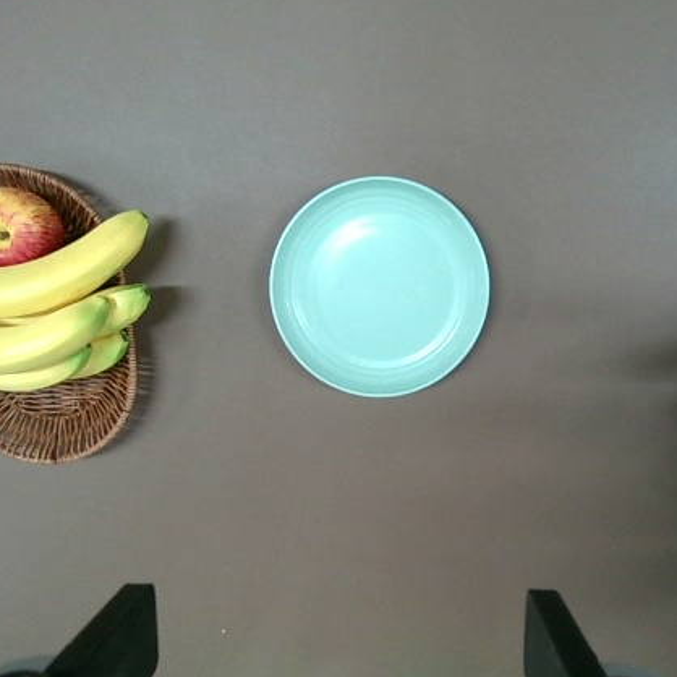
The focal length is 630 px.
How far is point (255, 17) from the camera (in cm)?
53.4
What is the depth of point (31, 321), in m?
0.527
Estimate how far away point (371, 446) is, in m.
0.631
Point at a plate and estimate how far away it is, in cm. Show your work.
Pixel: (381, 282)
Endpoints: (269, 286), (488, 286)
Size in the image = 488 − 269 = 219 px
True size ≈ 19.8 cm
Depth = focal length × true size ÷ size in the image = 630 × 19.8 ÷ 219 = 57.0 cm
